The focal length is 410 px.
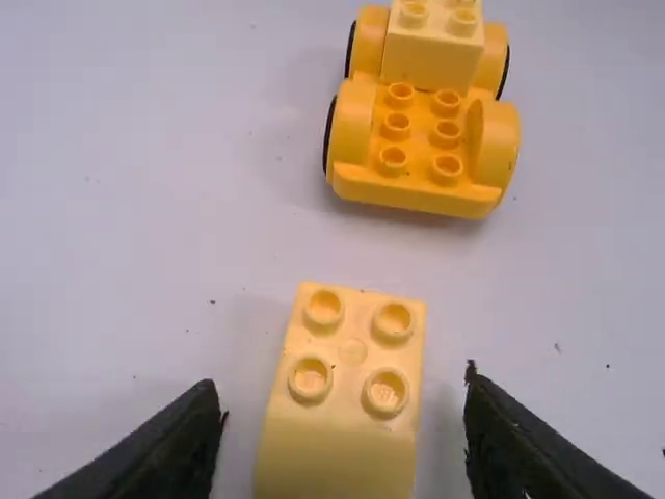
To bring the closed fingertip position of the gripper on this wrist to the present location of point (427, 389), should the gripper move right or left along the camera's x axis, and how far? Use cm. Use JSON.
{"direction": "right", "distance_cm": 2.3}

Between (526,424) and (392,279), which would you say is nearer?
(526,424)

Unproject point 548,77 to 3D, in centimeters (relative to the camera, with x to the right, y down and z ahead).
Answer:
(9.7, -8.3, 18.9)

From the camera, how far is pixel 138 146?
0.15m

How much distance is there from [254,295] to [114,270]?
4.3 cm

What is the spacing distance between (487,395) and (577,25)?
0.23m

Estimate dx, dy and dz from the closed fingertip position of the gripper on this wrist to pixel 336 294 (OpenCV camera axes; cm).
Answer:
(-0.2, -2.5, 0.1)

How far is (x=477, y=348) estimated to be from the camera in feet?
0.38

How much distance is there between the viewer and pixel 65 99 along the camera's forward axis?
162 mm

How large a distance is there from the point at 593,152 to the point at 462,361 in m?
0.11

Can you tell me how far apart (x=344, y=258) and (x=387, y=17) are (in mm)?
90

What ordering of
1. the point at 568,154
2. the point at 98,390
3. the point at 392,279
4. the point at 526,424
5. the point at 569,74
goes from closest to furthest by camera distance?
the point at 526,424, the point at 98,390, the point at 392,279, the point at 568,154, the point at 569,74

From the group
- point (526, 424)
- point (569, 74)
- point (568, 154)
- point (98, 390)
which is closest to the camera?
point (526, 424)

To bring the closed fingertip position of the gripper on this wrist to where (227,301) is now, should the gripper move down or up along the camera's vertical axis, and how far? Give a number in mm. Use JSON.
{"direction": "up", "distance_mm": 20}

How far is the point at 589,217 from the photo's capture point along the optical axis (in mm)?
144

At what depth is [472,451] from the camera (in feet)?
0.29

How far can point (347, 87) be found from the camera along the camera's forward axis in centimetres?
12.4

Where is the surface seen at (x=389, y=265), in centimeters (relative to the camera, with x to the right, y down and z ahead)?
(1.5, 0.4, 12.9)

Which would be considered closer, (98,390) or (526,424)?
(526,424)

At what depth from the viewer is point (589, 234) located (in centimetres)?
14.0

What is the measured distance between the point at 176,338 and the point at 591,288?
127mm

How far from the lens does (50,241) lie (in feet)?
0.41

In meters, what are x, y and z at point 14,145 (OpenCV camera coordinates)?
(-0.119, -0.040, 0.147)

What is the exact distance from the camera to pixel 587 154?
0.16m

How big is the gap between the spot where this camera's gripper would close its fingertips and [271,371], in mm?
24

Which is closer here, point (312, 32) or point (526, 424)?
point (526, 424)

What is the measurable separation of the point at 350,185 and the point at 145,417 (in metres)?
0.08
